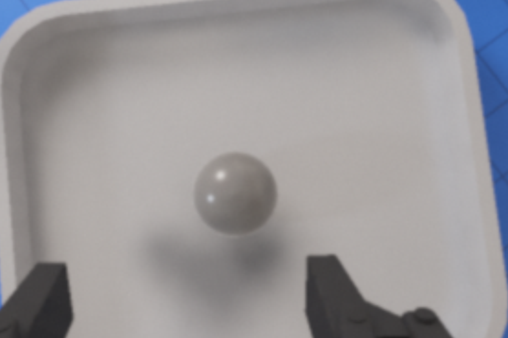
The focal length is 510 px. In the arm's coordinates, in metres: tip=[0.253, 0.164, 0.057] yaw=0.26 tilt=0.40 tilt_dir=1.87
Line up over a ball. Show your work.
Ball: at (234, 194)
Going straight down, the gripper lands at: (205, 250)
Offset right in the image ≈ 0.014 m
Offset up in the image ≈ 0.027 m
Image right, in the arm's axes = (cos(yaw), sin(yaw)) = (cos(0.26), sin(0.26)) = (0.966, 0.257)
Image up, in the arm's axes = (-sin(yaw), cos(yaw)) = (-0.257, 0.966)
Move = offset right * image right + offset up * image up = 0.014 * (0.966, 0.257) + 0.027 * (-0.257, 0.966) = (0.007, 0.030) m
Goal = tip + move = (0.253, 0.164) + (0.007, 0.030) = (0.260, 0.194) m
Distance to move = sqrt(0.007^2 + 0.030^2) = 0.031 m
Lined up before the move (within 0.02 m)? 0.031 >= 0.02, so no
